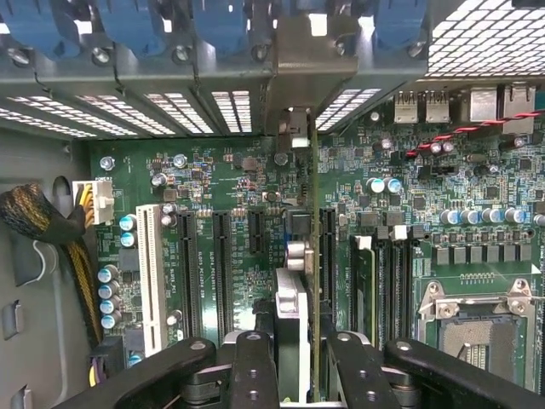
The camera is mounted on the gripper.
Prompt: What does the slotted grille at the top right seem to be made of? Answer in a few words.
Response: Bare metal

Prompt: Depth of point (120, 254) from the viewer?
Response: 192 millimeters

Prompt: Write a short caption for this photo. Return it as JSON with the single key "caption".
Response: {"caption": "A black gripper reaching into an open computer case with a green circuit board"}

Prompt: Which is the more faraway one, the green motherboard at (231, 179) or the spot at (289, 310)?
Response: The green motherboard

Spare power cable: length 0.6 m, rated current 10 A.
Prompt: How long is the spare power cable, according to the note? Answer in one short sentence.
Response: The spare power cable is 0.6 m long.

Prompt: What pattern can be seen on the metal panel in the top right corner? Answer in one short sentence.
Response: It has rows of small slots letting bright light through.

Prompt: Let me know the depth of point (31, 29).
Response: 73 millimeters

